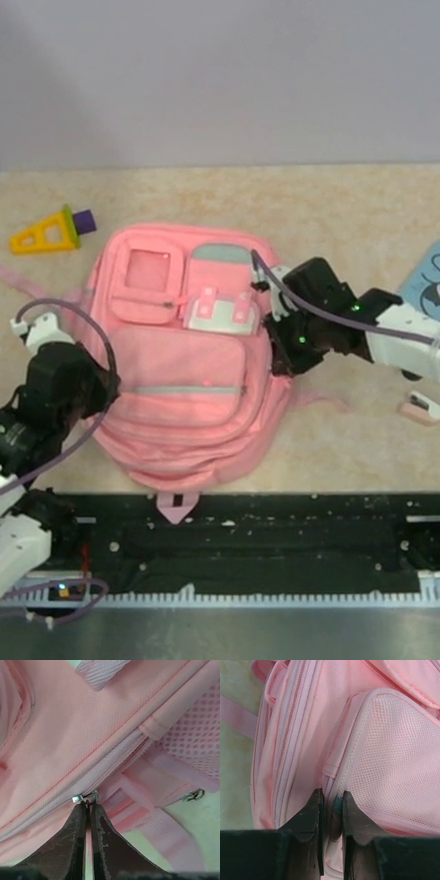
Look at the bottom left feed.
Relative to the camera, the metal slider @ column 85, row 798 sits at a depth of 14.5 centimeters.
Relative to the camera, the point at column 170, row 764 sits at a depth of 15.2 centimeters.
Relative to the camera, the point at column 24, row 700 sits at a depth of 13.5 centimeters.
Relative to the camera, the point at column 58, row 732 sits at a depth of 13.9 centimeters.
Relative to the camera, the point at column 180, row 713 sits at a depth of 12.2 centimeters.
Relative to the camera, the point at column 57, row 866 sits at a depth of 7.3 centimeters.
